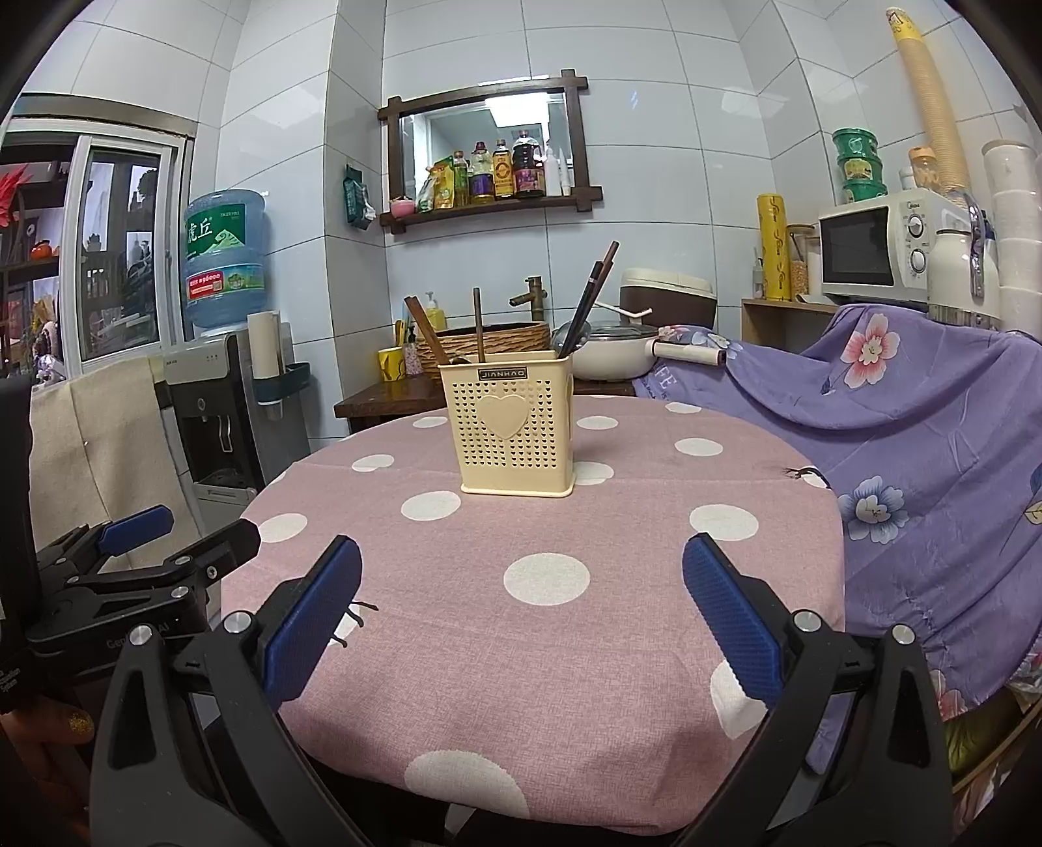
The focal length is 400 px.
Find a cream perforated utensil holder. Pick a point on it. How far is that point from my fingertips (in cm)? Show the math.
Where the fingertips would meet: at (523, 530), depth: about 12.9 cm
Cream perforated utensil holder: at (508, 404), depth: about 42.2 cm
Ahead = object depth - fingertip depth = 42.2 - 12.9 = 29.3 cm
Right of the fingertips: about -1.4 cm
Down from the fingertips: about -5.3 cm
Total distance = sqrt(ahead^2 + right^2 + down^2) = sqrt(29.3^2 + (-1.4)^2 + (-5.3)^2) = 29.8 cm
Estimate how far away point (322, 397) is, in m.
1.090
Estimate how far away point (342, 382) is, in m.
1.077
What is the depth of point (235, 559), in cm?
13.0
